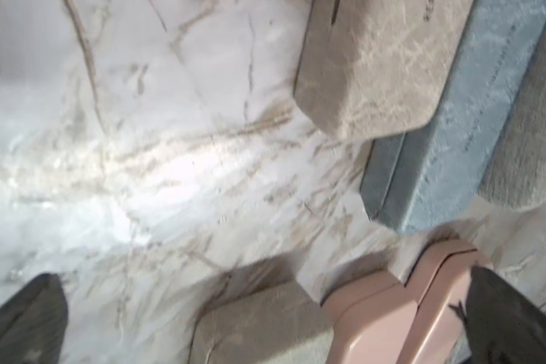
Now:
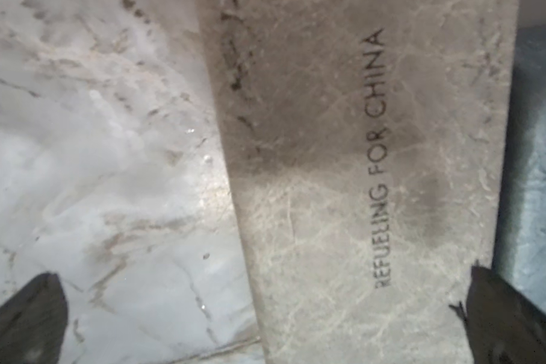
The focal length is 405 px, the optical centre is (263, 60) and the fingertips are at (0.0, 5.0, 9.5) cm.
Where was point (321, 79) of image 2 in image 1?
out of view
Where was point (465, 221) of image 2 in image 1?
out of view
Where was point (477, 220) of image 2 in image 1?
out of view
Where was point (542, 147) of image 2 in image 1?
out of view
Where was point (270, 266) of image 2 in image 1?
out of view
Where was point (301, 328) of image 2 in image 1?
[384, 38]
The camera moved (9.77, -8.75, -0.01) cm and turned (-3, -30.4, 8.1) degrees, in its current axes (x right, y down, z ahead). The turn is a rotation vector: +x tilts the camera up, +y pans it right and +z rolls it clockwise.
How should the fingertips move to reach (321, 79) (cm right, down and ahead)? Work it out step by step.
In image 1: out of view, so can't triangulate
Depth by eye ≈ 7.9 cm
Right of the camera = (x − centre x) × depth / focal length = (321 − 263) × 7.9 / 405 = 1.1 cm
Down from the camera = (y − centre y) × depth / focal length = (79 − 60) × 7.9 / 405 = 0.4 cm
From the fingertips = (right, down, depth) − fingertips = (1.1, 0.4, 7.9) − (0.0, 5.0, 9.5) = (1.1, -4.6, -1.6) cm
If I closed now, would that point be between the fingertips? no
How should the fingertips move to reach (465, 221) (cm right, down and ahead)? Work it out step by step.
In image 1: out of view, so can't triangulate
Depth by eye ≈ 9.7 cm
Right of the camera ≈ 4.8 cm
Down from the camera ≈ 3.6 cm
From the fingertips = (right, down, depth) − fingertips = (4.8, 3.6, 9.7) − (0.0, 5.0, 9.5) = (4.8, -1.4, 0.2) cm
If I closed now, would that point be between the fingertips? maybe
